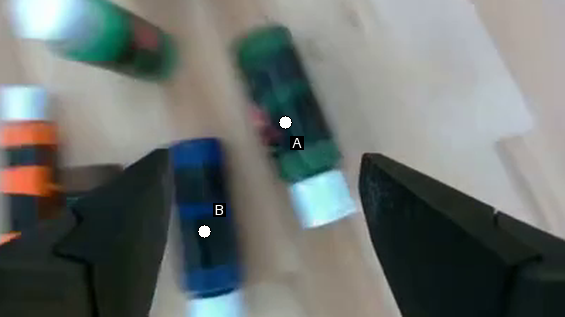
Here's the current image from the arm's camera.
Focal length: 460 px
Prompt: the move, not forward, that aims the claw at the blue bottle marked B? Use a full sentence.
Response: The sideways and vertical offset from the gripper's axis to the blue bottle marked B is 22 mm to the left and 87 mm down.

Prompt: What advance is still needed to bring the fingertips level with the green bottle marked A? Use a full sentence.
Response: In the gripper's forward direction, the gap from the tips to the green bottle marked A measures 104 mm.

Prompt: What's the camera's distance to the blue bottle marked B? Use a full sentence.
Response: From the viewpoint of this photo, the blue bottle marked B is 224 mm away.

